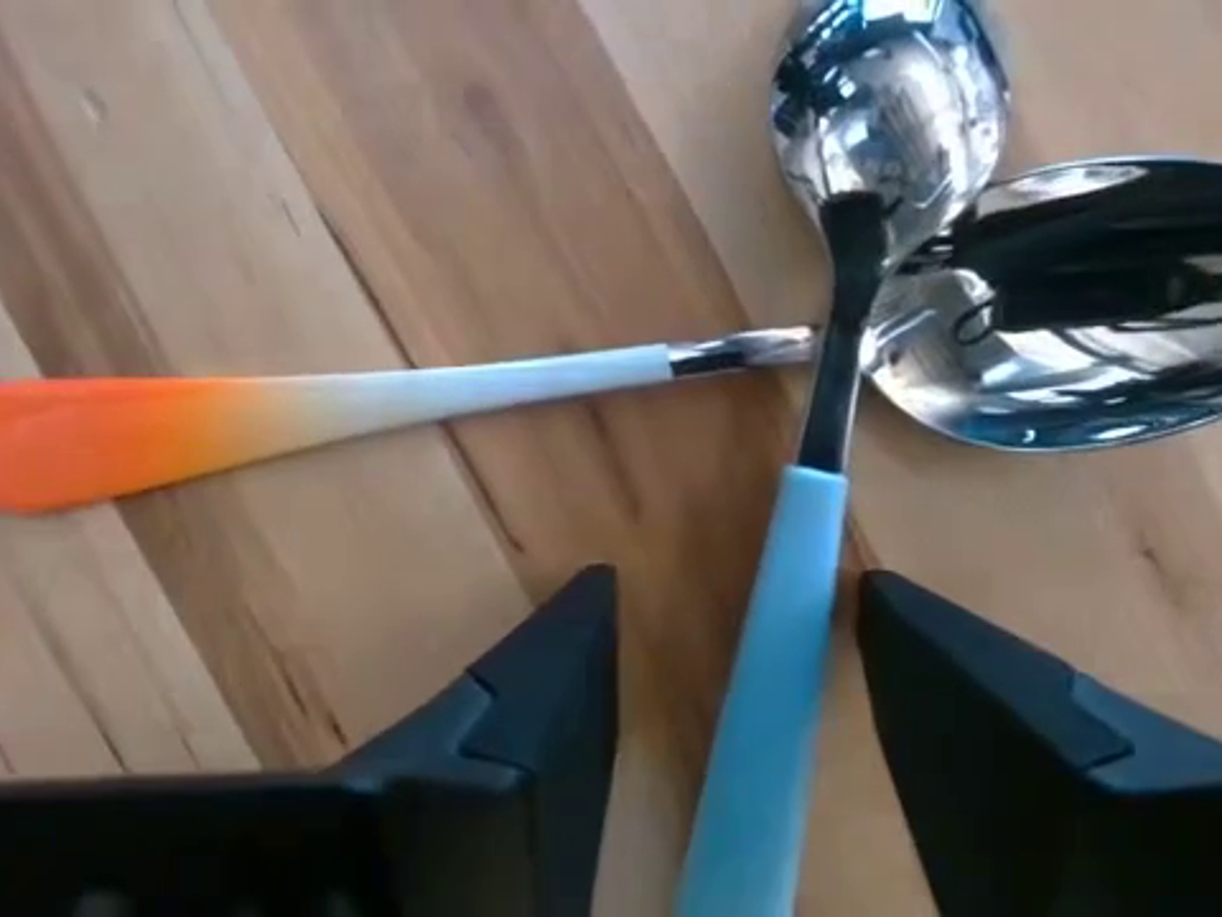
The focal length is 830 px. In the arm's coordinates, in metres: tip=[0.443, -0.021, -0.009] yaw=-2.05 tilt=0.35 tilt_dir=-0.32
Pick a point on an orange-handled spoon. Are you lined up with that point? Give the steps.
Orange-handled spoon: pixel (337, 419)
Going straight down, the gripper lands at: (761, 601)
Offset right in the picture ≈ -0.053 m
Offset up in the picture ≈ 0.024 m
Picture right, in the arm's axes = (cos(yaw), sin(yaw)) = (cos(-2.05), sin(-2.05)) = (-0.461, -0.887)
Picture up, in the arm's axes = (-sin(yaw), cos(yaw)) = (0.887, -0.461)
Move = offset right · picture right + offset up · picture up = -0.053 · (-0.461, -0.887) + 0.024 · (0.887, -0.461) = (0.046, 0.036) m
New position = tip + move = (0.443, -0.021) + (0.046, 0.036) = (0.489, 0.015) m
Length of the move = √(0.046² + 0.036²) = 0.058 m
Lined up (within 0.02 m)? 0.058 ≥ 0.02, so no
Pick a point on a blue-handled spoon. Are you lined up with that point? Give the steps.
Blue-handled spoon: pixel (800, 571)
Going straight down, the gripper lands at: (761, 601)
Offset right in the picture ≈ 0.003 m
Offset up in the picture ≈ 0.006 m
Picture right, in the arm's axes = (cos(yaw), sin(yaw)) = (cos(-2.05), sin(-2.05)) = (-0.461, -0.887)
Picture up, in the arm's axes = (-sin(yaw), cos(yaw)) = (0.887, -0.461)
Move = offset right · picture right + offset up · picture up = 0.003 · (-0.461, -0.887) + 0.006 · (0.887, -0.461) = (0.004, -0.005) m
New position = tip + move = (0.443, -0.021) + (0.004, -0.005) = (0.447, -0.026) m
Length of the move = √(0.004² + (-0.005)²) = 0.006 m
Lined up (within 0.02 m)? 0.006 < 0.02, so yes
